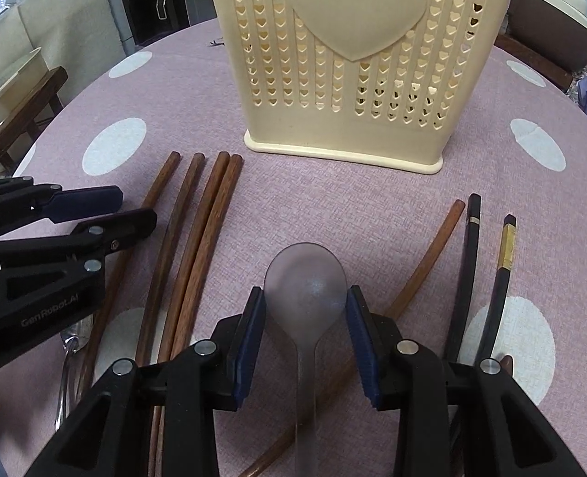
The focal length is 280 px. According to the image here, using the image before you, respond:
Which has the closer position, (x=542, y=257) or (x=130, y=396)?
(x=130, y=396)

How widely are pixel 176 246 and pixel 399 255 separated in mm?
119

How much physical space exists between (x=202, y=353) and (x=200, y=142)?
0.156 m

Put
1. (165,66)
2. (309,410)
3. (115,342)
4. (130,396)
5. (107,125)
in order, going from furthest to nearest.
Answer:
(165,66), (107,125), (115,342), (309,410), (130,396)

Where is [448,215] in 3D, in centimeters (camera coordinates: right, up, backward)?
(8.8, 1.2, -14.4)

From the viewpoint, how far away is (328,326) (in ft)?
0.384

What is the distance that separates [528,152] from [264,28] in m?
0.226

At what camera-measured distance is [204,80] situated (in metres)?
0.235

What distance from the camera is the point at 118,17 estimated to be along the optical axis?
1.974 ft

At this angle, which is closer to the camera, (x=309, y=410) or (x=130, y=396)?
(x=130, y=396)

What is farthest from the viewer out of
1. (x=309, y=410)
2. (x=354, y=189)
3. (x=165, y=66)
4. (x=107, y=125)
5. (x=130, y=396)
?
(x=165, y=66)

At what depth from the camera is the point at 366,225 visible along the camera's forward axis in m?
0.147

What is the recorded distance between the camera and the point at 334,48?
10.6 centimetres

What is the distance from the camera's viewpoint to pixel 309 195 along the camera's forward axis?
6.26 inches

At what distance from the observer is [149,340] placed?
12.2 cm

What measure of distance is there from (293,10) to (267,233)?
111 mm

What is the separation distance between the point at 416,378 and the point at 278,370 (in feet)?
0.221

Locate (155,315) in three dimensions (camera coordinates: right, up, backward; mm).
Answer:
(-70, -39, -128)

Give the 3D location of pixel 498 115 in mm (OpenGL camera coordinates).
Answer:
(192, 113, -195)

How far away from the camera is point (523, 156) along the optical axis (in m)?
0.169

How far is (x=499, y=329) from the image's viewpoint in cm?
11.3

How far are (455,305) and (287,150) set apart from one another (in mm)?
132

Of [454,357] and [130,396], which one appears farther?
[454,357]
